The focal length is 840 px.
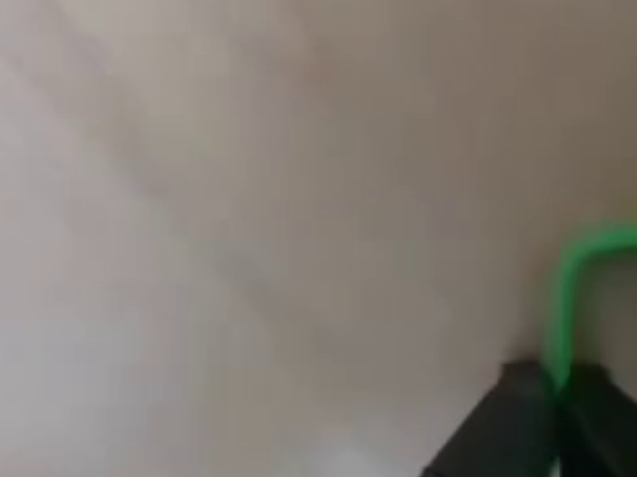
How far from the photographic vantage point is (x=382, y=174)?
0.092 meters

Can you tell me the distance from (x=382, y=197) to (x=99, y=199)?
3.7 centimetres

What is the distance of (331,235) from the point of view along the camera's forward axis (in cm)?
9.9

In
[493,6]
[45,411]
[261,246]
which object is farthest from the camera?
[45,411]

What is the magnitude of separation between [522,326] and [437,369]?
0.043 ft

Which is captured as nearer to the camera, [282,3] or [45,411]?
[282,3]

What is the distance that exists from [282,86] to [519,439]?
0.045 metres

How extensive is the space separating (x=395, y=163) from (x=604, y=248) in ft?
0.080

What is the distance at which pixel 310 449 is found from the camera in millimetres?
116

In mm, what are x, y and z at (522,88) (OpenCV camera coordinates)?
(20, -15, 82)

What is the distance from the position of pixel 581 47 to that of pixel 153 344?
6.9cm

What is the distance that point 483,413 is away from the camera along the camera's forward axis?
8.7cm

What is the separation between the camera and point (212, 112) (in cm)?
9.7

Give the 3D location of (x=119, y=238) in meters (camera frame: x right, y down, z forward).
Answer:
(-0.024, 0.000, 0.111)

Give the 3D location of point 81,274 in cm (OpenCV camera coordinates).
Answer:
(-3.0, 0.5, 11.6)

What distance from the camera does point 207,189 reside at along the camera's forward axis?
0.335ft

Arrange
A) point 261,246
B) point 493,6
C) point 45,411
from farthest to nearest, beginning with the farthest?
point 45,411 → point 261,246 → point 493,6

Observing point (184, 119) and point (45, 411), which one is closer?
point (184, 119)

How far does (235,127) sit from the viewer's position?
97 millimetres

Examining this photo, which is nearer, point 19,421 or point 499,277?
point 499,277

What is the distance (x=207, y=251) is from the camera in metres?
0.106

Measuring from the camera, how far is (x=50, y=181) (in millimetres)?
110
